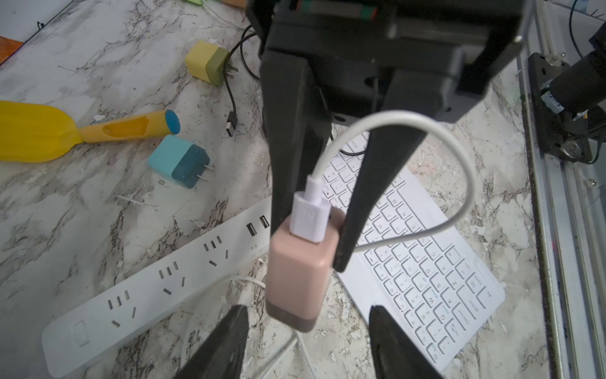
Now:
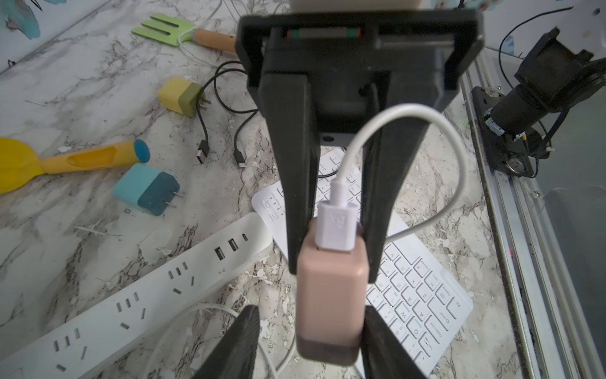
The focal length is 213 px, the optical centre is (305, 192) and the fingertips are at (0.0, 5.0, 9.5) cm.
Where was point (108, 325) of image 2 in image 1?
[152, 290]
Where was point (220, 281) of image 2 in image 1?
[252, 256]
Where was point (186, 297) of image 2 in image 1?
[221, 269]
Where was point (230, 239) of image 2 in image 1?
[261, 215]
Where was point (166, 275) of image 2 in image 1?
[202, 247]
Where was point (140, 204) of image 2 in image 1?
[174, 177]
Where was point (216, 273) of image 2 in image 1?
[248, 248]
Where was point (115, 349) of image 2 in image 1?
[161, 312]
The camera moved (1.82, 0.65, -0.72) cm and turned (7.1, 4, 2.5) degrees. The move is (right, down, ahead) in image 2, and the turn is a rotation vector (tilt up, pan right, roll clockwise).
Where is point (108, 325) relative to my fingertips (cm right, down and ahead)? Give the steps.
In image 1: (152, 290)
Lens distortion: small
Without the rotation = (152, 290) rotated by (-7.1, -4, -2.5) degrees = (121, 339)
Disparity in y = 339 - 325 = 14 px
Pixels from centre = 339 - 192 = 147 px
Depth = (focal length · move down - pixels from centre · move ahead) / disparity = (213 · 0.65 - 147 · (-0.72)) / 14 = (138.45 - (-105.84)) / 14 = 244.29 / 14 = 17.4 cm
Right of the camera ≈ -16.2 cm
Down from the camera ≈ 10.2 cm
From the fingertips = (right, down, depth) - fingertips = (-16.2, 10.2, 17.4) - (0.0, 5.0, 9.5) = (-16.2, 5.2, 7.9) cm
Between the fingers? no
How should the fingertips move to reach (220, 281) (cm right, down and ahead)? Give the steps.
In image 1: (252, 256)
Lens distortion: small
Without the rotation = (252, 256) rotated by (-7.1, -4, -2.5) degrees = (237, 291)
Disparity in x = 237 - 220 = 17 px
Pixels from centre = 237 - 305 = -68 px
Depth = (focal length · move right - pixels from centre · move ahead) / disparity = (213 · 1.82 - (-68) · (-0.72)) / 17 = (387.66 - 48.96) / 17 = 338.7 / 17 = 19.9 cm
Right of the camera ≈ -8.0 cm
Down from the camera ≈ 7.8 cm
From the fingertips = (right, down, depth) - fingertips = (-8.0, 7.8, 19.9) - (0.0, 5.0, 9.5) = (-8.0, 2.8, 10.4) cm
Between the fingers? no
